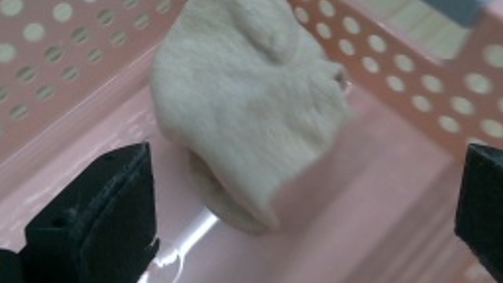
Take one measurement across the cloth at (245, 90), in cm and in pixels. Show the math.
Physical size ~ 7.1 cm
Endpoints: (175, 140), (317, 41)
Size in the image = sqrt((317 - 175)**2 + (140 - 41)**2) = 173 px
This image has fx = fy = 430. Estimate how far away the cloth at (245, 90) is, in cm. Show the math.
Distance = focal length * physical size / size in the image = 430 * 7.1 / 173 = 17.6 cm
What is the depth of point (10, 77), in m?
0.191
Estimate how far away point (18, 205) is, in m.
0.207
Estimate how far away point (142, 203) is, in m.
0.090
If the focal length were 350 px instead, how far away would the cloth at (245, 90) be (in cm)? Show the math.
Distance = focal length * physical size / size in the image = 350 * 7.1 / 173 = 14.4 cm
